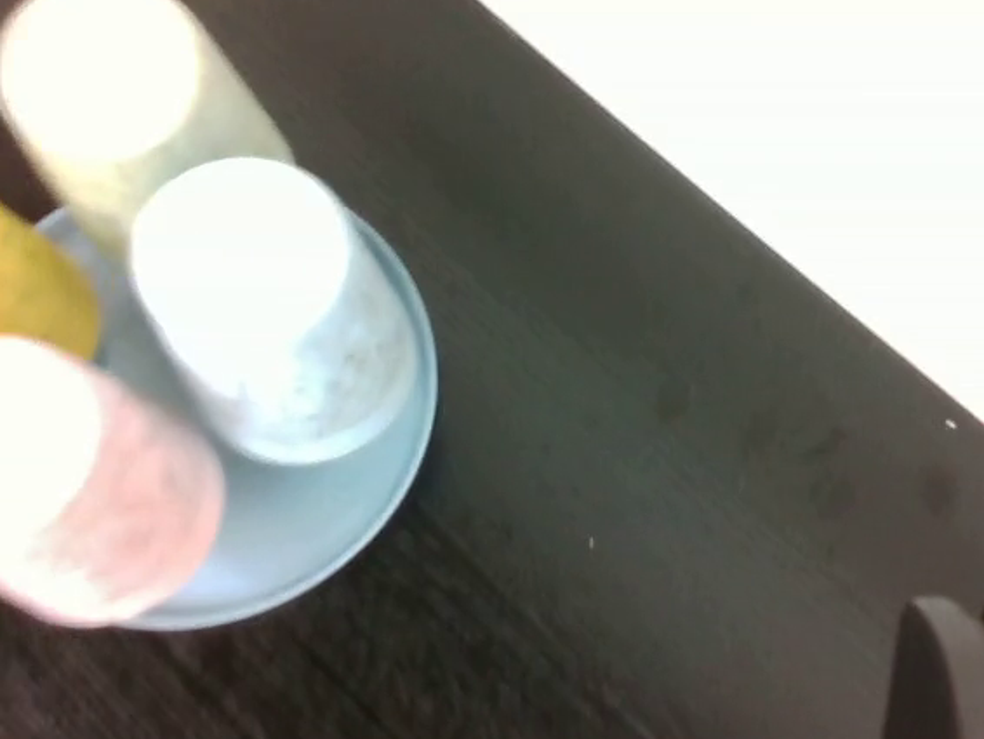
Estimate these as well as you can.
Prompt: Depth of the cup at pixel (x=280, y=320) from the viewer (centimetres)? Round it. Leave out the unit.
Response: 32

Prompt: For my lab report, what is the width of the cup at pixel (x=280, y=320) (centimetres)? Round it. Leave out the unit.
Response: 7

